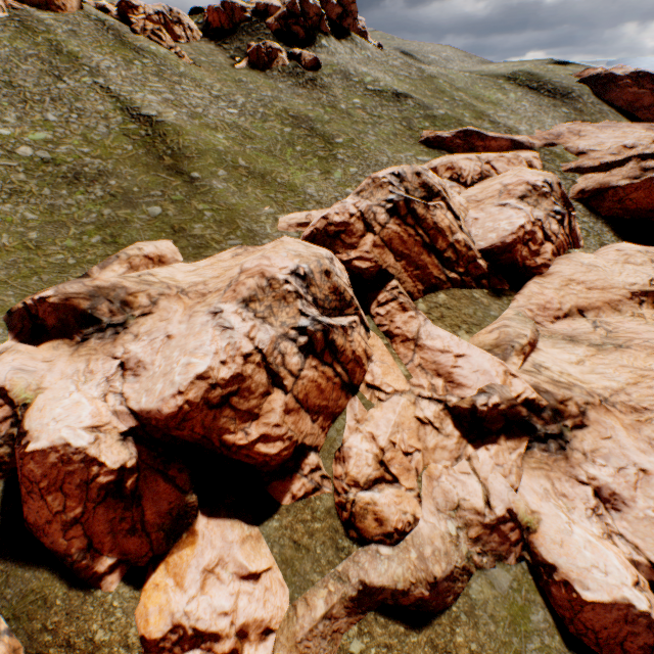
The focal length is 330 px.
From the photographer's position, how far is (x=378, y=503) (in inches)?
672

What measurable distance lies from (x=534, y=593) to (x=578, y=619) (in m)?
1.77

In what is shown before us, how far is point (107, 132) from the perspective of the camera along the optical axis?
113ft

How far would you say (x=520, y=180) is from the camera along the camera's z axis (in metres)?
34.6

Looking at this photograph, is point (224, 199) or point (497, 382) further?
point (224, 199)

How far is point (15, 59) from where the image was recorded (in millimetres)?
36594

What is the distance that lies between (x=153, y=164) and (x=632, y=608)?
153ft

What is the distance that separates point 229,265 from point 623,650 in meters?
29.7

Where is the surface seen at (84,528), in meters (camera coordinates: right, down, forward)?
(-10.54, 8.77, 14.20)

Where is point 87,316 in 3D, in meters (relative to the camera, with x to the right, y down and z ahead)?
(-14.64, -0.66, 19.98)

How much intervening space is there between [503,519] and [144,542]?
58.2 feet

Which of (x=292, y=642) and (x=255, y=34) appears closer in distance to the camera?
(x=292, y=642)

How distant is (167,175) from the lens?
32562 mm

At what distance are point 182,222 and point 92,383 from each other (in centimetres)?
1754

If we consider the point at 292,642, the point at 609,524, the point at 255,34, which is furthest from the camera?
the point at 255,34

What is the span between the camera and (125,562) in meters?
14.7

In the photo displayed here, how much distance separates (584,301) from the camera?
28.2 meters

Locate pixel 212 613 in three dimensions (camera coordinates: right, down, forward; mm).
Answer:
(-4787, 11936, 13617)

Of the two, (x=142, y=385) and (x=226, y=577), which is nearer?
(x=226, y=577)

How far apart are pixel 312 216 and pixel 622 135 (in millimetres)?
56285

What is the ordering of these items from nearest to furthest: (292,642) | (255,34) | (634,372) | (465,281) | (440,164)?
1. (292,642)
2. (634,372)
3. (465,281)
4. (440,164)
5. (255,34)

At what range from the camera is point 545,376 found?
22.2m

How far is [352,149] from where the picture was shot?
4322 cm
